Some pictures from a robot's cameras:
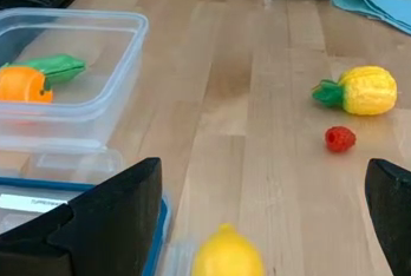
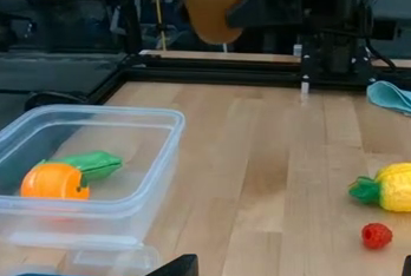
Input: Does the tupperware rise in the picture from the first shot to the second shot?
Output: No.
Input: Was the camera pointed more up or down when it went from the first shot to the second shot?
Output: Up.
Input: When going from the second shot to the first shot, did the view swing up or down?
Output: Down.
